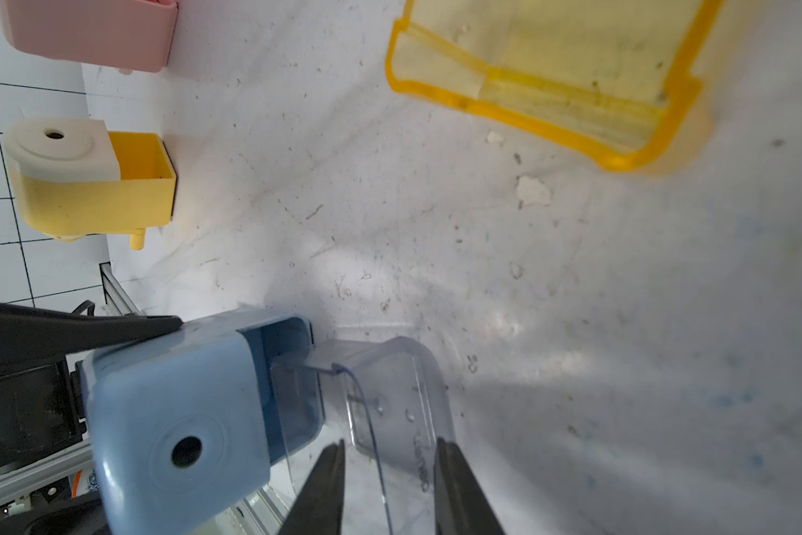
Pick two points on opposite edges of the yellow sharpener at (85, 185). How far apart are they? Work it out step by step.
Physical size ~ 7.5 cm
Edge pixels: (79, 237), (94, 120)
Size in the image = sqrt((94 - 79)**2 + (237 - 120)**2) = 118 px
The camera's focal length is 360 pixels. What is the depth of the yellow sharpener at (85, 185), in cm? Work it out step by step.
Distance = focal length * physical size / size in the image = 360 * 7.5 / 118 = 22.9 cm
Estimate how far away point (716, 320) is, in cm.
6.6
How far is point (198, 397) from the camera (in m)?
0.117
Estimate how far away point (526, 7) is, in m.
0.080
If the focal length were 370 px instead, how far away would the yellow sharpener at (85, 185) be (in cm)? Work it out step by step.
Distance = focal length * physical size / size in the image = 370 * 7.5 / 118 = 23.5 cm
